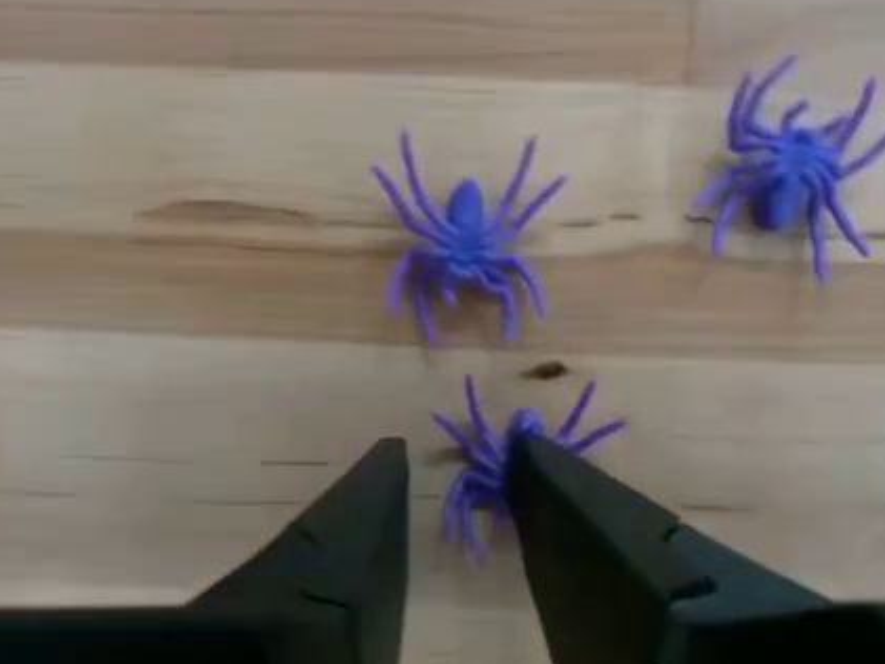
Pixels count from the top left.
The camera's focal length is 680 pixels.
the spider at (789, 171) left-right relation to gripper: Right
the spider at (789, 171) forward separation from the gripper tips along the gripper's axis: 1.7 cm
TCP correction for the small purple trinket at (476, 492): Right: 0.1 cm / down: 0.8 cm
EE vertical move in image to aim at the spider at (789, 171): Up
camera-to-small purple trinket at (476, 492) distance: 11.5 cm
